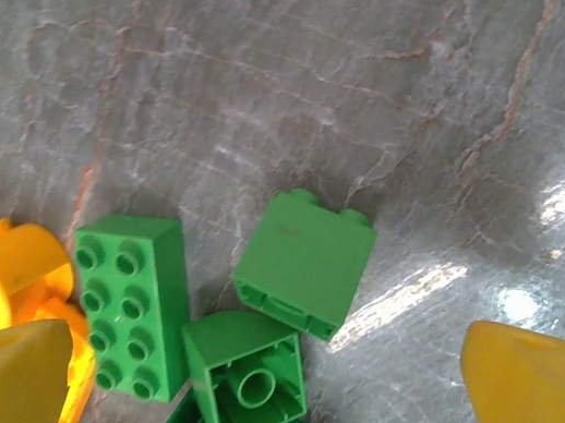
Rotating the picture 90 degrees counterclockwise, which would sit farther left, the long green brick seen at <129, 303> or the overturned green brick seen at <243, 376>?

the long green brick

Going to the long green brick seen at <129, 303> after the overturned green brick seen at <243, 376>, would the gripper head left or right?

left

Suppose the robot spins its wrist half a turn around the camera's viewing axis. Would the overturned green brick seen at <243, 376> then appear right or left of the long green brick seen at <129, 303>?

left

